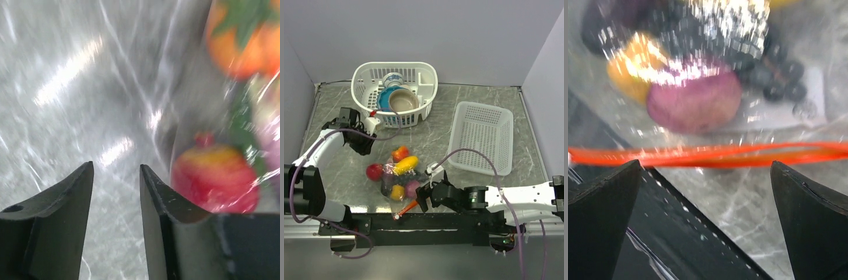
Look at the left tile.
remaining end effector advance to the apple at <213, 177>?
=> 0.7cm along the approach axis.
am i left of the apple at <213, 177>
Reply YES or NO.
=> YES
